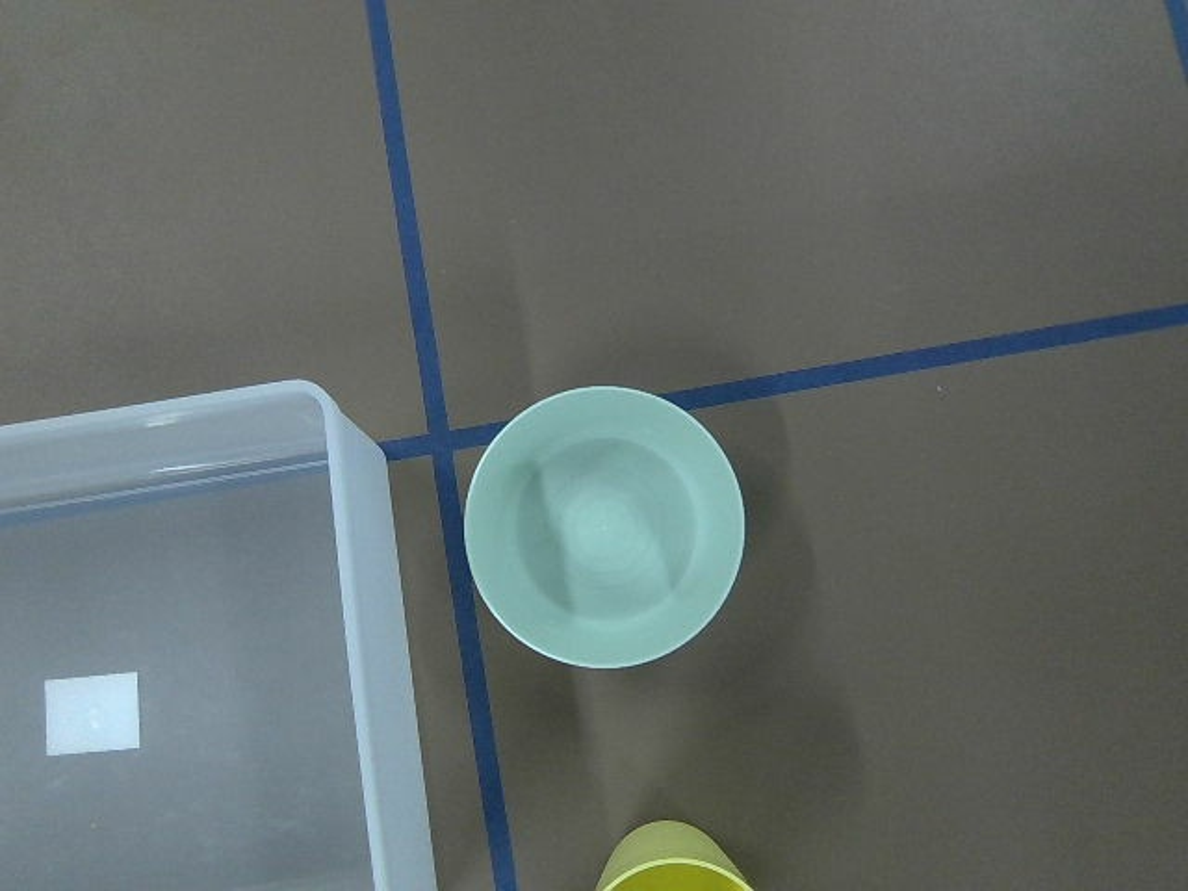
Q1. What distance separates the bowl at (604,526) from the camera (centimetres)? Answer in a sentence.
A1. The z-distance from the camera to the bowl at (604,526) is 40.9 centimetres.

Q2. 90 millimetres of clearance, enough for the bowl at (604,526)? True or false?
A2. false

